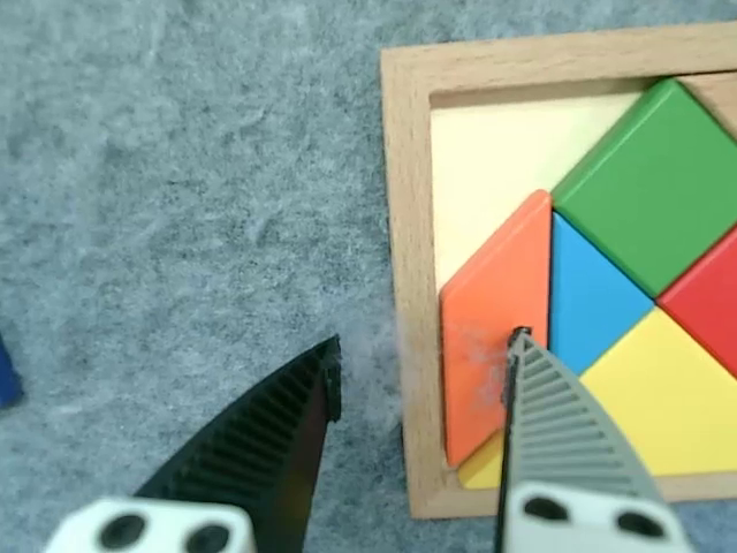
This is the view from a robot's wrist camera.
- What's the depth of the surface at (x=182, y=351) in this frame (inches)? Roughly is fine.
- 5 inches from the camera.
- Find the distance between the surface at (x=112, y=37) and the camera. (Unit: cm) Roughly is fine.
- 11 centimeters.
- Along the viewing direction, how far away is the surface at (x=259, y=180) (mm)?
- It's 124 millimeters away.
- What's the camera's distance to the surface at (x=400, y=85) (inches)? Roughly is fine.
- Its depth is about 4 inches.
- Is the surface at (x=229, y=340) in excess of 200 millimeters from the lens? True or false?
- false
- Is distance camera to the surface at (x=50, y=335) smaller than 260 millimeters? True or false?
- true
